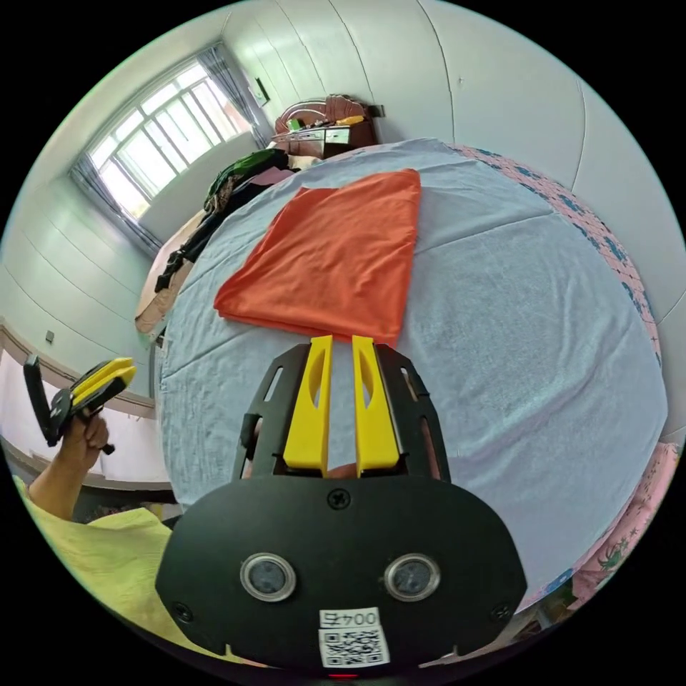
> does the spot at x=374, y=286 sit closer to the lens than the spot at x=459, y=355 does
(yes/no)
no
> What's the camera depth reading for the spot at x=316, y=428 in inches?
approximately 2.7 inches
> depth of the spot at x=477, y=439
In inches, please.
approximately 5.5 inches
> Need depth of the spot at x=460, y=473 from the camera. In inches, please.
approximately 5.2 inches
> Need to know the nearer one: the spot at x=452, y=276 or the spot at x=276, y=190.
the spot at x=452, y=276
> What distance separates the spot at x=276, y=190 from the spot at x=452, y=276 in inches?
approximately 20.8 inches
